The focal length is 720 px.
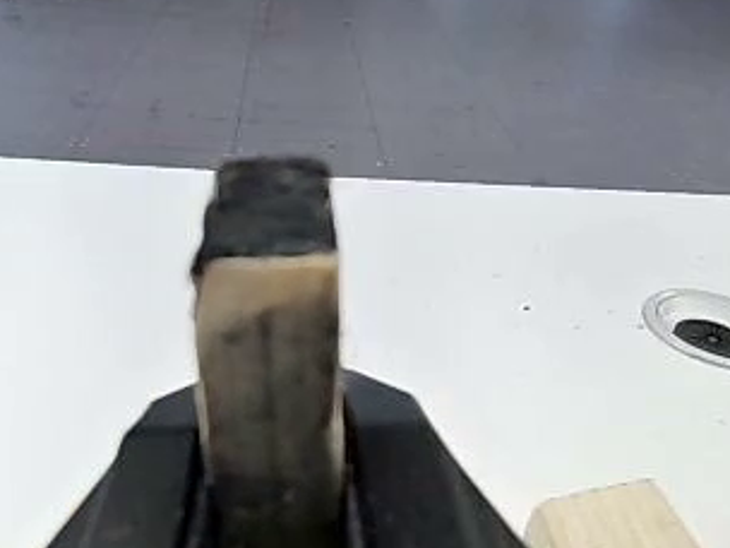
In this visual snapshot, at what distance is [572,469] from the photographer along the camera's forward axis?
23.5 cm

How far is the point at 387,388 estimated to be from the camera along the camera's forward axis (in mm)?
82

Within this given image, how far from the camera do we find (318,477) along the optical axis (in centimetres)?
6.3

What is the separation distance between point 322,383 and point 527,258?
1.034 feet

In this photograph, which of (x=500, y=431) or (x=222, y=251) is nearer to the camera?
(x=222, y=251)

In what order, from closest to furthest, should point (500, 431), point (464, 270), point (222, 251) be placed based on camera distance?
point (222, 251)
point (500, 431)
point (464, 270)

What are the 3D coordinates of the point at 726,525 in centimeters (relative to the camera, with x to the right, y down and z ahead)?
(11.1, 7.7, 21.9)

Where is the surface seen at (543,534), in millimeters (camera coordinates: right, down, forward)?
(49, 71, 193)

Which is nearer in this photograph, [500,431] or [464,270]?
[500,431]

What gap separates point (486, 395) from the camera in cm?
26.8

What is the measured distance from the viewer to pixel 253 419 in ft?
0.202

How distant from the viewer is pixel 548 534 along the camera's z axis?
0.192 meters

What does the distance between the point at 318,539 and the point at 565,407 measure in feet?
0.715

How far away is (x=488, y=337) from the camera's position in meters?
0.301

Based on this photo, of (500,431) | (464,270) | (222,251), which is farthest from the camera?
(464,270)

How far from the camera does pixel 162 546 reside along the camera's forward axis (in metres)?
0.058

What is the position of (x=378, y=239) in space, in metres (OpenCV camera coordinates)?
(0.006, -0.017, 0.370)

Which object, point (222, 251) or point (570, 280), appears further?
point (570, 280)

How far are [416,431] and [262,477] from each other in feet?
0.057

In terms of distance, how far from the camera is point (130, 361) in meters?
0.268

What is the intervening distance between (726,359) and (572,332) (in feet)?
0.203

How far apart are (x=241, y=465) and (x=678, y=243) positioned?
1.230ft

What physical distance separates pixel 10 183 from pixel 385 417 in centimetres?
37.7
